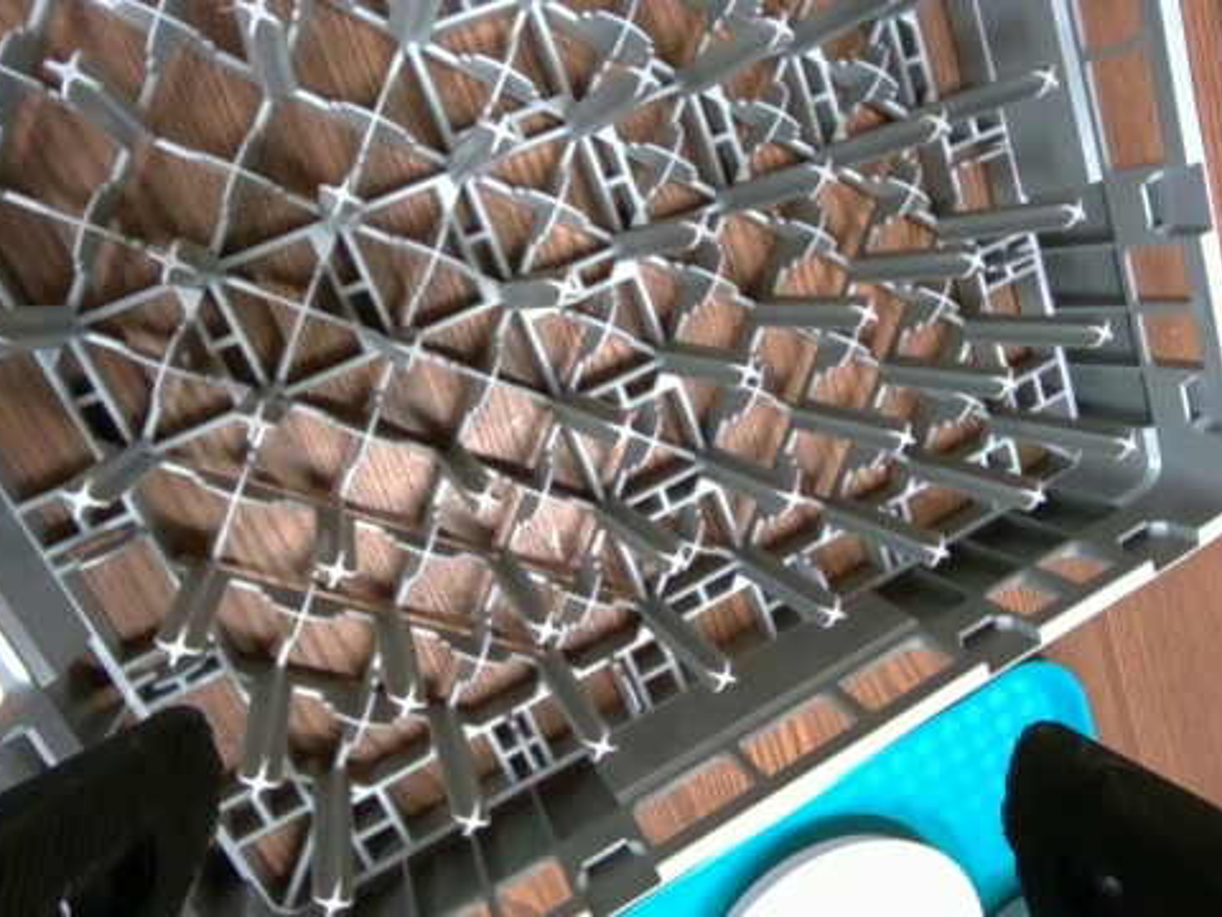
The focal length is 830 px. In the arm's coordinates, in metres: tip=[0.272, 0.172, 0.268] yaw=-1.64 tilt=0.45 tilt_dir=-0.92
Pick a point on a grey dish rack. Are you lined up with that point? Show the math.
Grey dish rack: at (1098, 480)
Spot straight below the gripper: (396, 440)
Offset right in the picture ≈ 0.351 m
Offset up in the picture ≈ -0.031 m
Picture right, in the arm's axes = (cos(yaw), sin(yaw)) = (cos(-1.64), sin(-1.64)) = (-0.069, -0.998)
Picture up, in the arm's axes = (-sin(yaw), cos(yaw)) = (0.998, -0.069)
Move = offset right · picture right + offset up · picture up = 0.351 · (-0.069, -0.998) + (-0.031) · (0.998, -0.069) = (-0.055, -0.348) m
Goal = tip + move = (0.272, 0.172) + (-0.055, -0.348) = (0.217, -0.176) m
Distance to move = √((-0.055)² + (-0.348)²) = 0.352 m
Lined up (within 0.02 m)? 0.352 ≥ 0.02, so no
